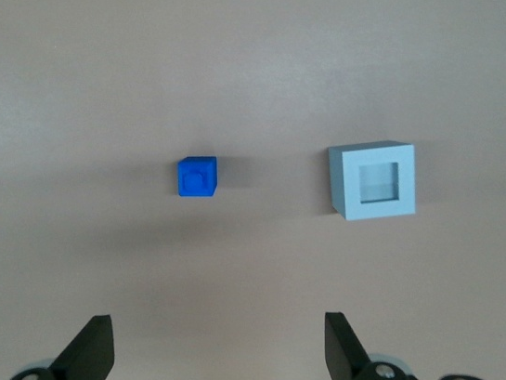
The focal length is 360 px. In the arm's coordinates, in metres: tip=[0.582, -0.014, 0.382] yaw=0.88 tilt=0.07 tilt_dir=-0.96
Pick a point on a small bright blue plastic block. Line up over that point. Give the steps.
Small bright blue plastic block: at (198, 171)
Where the gripper would land: (243, 173)
Error right in the image ≈ -0.057 m
Error up in the image ≈ 0.015 m
Image right, in the arm's axes = (cos(yaw), sin(yaw)) = (cos(0.88), sin(0.88)) = (0.637, 0.771)
Image up, in the arm's axes = (-sin(yaw), cos(yaw)) = (-0.771, 0.637)
Move = error right × image right + error up × image up = -0.057 × (0.637, 0.771) + 0.015 × (-0.771, 0.637) = (-0.048, -0.034) m
New position = tip + move = (0.582, -0.014) + (-0.048, -0.034) = (0.534, -0.048) m
Length of the move = √((-0.048)² + (-0.034)²) = 0.059 m
Lined up before the move (within 0.02 m)? 0.059 ≥ 0.02, so no
